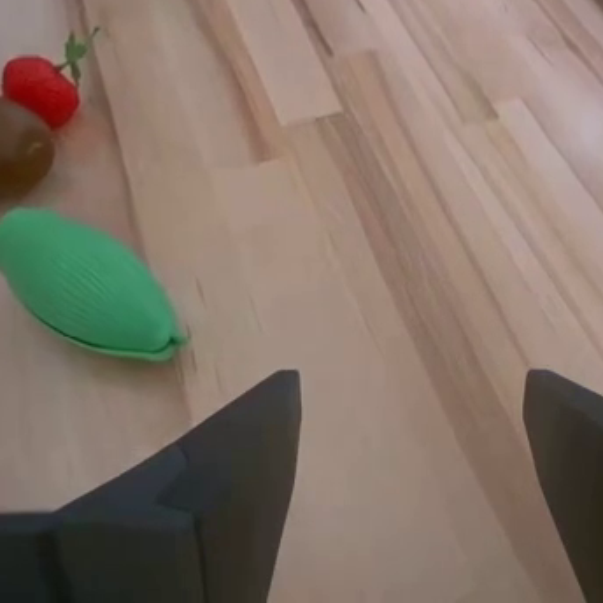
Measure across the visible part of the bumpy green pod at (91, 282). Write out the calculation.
Real size: about 4.6 cm
Opposite edges: (58, 333), (119, 242)
Size in pixels = sqrt((119 - 58)^2 + (333 - 242)^2) = 110 px
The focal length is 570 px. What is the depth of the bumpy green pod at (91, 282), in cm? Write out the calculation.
Depth = focal length * real size / size in pixels = 570 * 4.6 / 110 = 23.8 cm
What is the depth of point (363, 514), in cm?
24.1
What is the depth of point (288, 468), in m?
0.094
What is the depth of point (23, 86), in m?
0.300
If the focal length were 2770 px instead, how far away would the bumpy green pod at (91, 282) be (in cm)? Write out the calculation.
Depth = focal length * real size / size in pixels = 2770 * 4.6 / 110 = 115.8 cm
